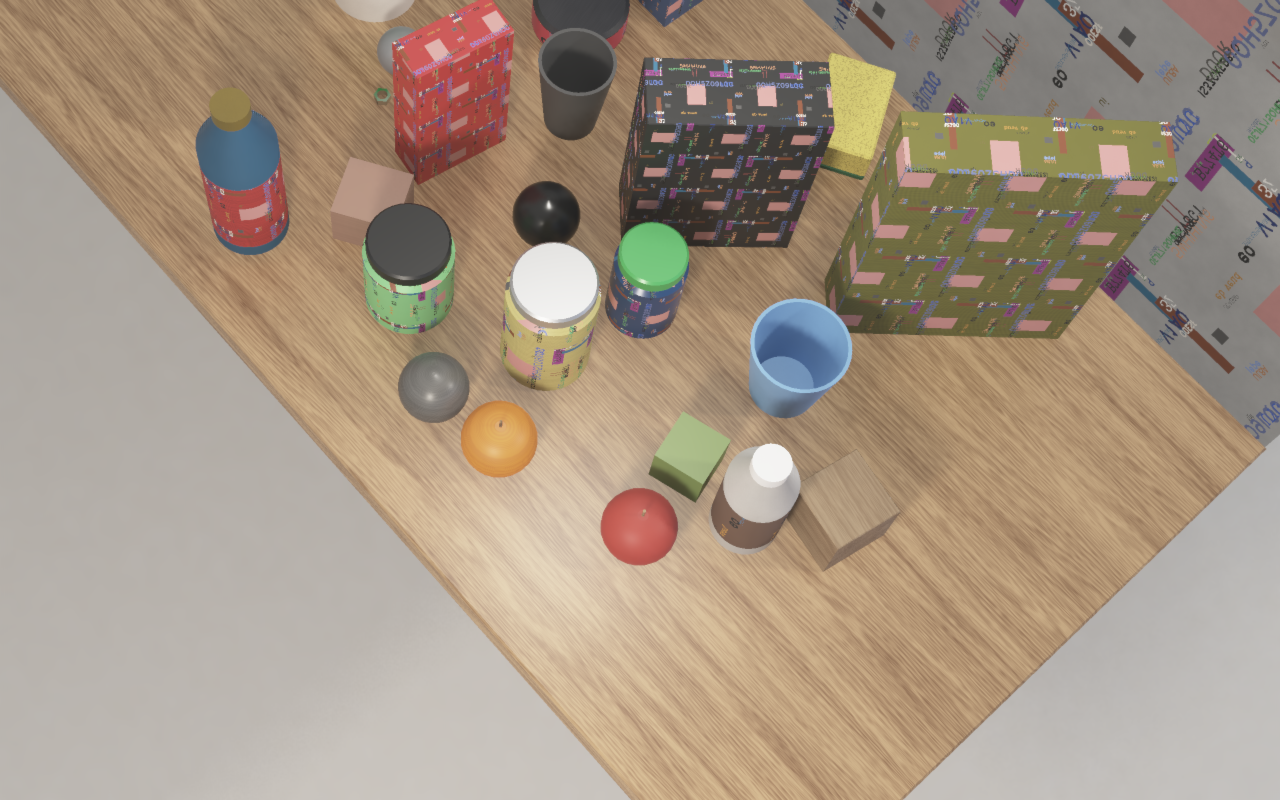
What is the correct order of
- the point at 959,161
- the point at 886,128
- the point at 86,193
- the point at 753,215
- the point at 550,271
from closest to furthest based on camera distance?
the point at 959,161, the point at 550,271, the point at 753,215, the point at 886,128, the point at 86,193

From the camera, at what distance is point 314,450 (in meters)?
2.18

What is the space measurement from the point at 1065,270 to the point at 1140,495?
21.2cm

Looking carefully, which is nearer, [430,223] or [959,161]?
[959,161]

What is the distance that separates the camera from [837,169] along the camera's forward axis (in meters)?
1.63

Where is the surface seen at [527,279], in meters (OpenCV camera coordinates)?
(-0.085, -0.091, 1.413)

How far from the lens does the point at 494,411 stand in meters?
1.46

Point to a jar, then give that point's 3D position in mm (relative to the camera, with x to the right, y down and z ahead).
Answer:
(408, 268), at (-178, -101, 1442)

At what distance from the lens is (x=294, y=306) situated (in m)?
1.53

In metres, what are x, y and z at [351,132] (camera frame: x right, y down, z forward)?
(-0.246, -0.228, 1.598)

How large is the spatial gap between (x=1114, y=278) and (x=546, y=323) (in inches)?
33.14

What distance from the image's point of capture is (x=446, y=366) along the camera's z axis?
1.47m

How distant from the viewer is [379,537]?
214.9cm

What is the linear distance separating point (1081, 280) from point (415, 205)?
0.53m

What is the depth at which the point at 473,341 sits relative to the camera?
60.51 inches

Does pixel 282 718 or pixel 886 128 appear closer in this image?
pixel 886 128

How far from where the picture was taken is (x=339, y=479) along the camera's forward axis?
2.17 metres

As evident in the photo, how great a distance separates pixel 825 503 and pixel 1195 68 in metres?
0.59

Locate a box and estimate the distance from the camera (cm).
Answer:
(995, 222), 139.3 cm
